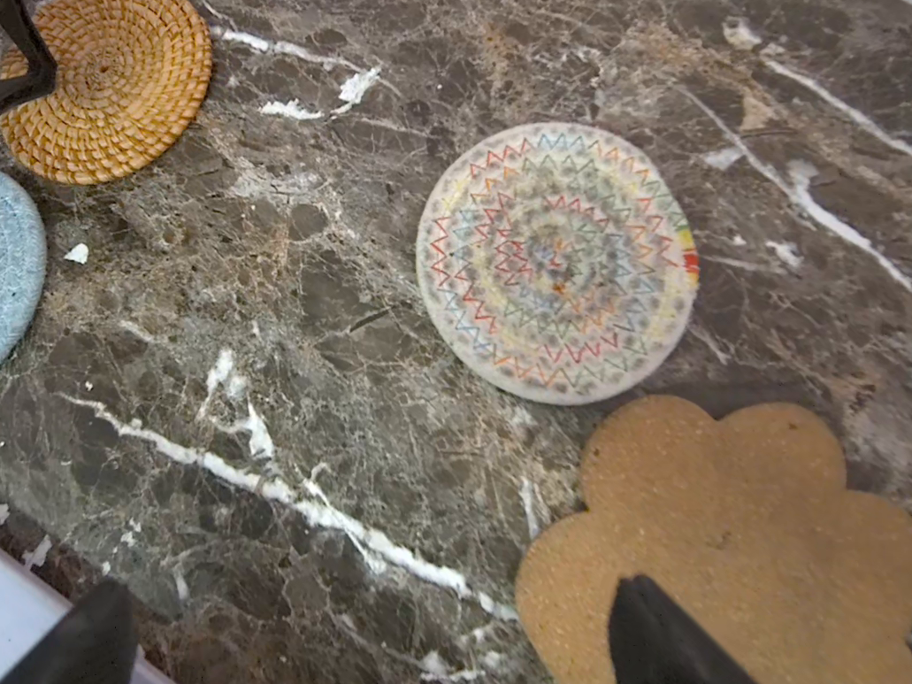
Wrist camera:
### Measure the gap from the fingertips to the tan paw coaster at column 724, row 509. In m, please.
That's about 0.159 meters.

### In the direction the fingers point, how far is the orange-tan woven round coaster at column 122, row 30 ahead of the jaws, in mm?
248 millimeters ahead.

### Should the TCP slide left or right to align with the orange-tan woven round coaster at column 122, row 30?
Left, judging by the image.

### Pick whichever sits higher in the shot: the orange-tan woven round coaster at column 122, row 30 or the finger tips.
The orange-tan woven round coaster at column 122, row 30 is higher in the shot.

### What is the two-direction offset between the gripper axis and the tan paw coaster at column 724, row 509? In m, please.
It's 0.120 meters to the right and 0.067 meters down.

